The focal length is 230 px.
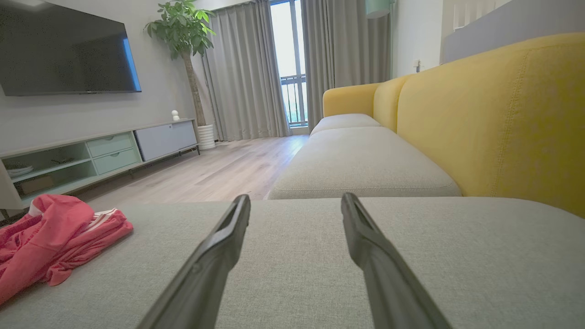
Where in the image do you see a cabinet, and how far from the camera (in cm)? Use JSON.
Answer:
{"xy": [114, 151], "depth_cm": 198.9}

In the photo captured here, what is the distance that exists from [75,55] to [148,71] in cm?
91.1

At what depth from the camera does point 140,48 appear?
2.611m

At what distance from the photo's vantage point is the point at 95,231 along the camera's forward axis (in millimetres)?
366

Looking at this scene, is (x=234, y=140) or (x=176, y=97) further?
(x=234, y=140)

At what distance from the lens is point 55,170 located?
1.599 m

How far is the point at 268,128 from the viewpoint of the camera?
12.936ft

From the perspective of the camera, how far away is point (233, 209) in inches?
3.86

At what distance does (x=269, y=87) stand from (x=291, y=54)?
613 mm

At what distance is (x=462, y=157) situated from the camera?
638 mm

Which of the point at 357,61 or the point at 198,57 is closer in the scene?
the point at 357,61

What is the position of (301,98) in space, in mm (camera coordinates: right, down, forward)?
(150, -1436, 3808)

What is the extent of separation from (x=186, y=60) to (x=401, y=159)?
11.137 feet

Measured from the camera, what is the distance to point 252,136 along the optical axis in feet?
13.312

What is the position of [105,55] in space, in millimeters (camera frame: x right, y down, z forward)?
(-1834, -1246, 2127)

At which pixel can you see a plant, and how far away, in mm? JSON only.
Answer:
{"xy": [183, 27], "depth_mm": 2800}

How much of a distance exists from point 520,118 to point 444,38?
1403 millimetres

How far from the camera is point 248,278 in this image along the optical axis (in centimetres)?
27.9

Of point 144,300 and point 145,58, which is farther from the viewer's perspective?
point 145,58
